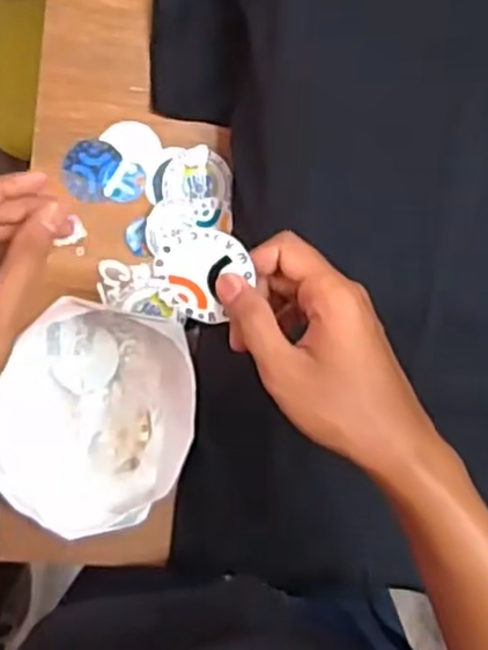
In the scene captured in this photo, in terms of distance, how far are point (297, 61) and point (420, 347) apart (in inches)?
10.08

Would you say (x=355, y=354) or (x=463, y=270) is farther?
(x=463, y=270)

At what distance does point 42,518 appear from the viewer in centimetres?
64.5

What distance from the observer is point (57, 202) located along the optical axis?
1.431 feet

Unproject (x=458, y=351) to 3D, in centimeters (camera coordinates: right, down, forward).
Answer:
(18.6, 2.1, 68.1)

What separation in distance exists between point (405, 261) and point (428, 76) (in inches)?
6.21

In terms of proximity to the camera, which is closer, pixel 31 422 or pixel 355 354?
pixel 355 354

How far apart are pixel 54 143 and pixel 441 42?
13.56 inches

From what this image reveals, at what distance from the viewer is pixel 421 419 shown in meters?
0.41

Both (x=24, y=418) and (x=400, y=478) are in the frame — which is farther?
(x=24, y=418)

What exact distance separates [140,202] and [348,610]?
1.347ft

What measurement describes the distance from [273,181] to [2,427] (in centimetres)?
30.8

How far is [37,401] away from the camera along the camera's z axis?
664mm

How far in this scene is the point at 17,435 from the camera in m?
0.65

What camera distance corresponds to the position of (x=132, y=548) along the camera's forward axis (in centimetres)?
70.9

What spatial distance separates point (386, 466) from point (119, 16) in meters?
0.48

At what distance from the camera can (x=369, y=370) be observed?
1.318 feet

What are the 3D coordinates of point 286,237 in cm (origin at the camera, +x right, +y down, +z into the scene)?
(2.3, -4.9, 42.0)

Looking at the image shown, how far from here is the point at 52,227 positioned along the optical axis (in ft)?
1.43

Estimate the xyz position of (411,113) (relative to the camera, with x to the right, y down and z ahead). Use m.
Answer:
(0.144, -0.183, 0.660)

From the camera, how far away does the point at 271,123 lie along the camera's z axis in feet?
2.01
